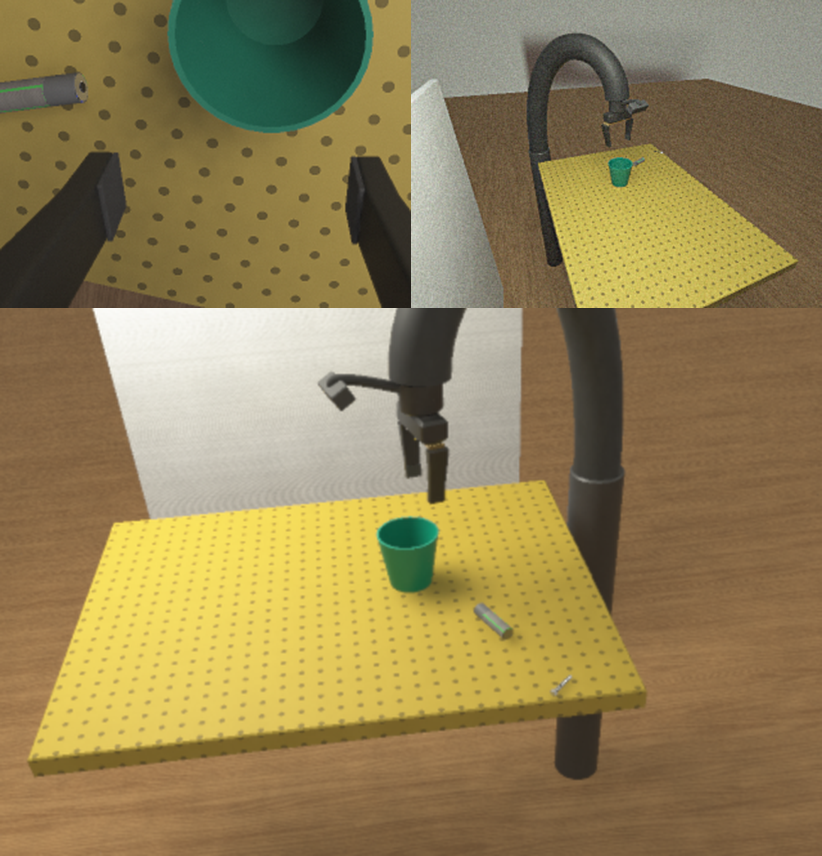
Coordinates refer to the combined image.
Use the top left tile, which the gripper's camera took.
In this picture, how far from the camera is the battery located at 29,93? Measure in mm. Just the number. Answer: 313
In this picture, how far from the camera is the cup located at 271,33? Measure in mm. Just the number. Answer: 286
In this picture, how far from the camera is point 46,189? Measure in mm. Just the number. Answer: 371
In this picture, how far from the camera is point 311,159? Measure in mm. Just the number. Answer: 329
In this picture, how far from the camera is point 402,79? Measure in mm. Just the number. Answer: 291
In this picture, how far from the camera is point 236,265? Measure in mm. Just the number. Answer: 385
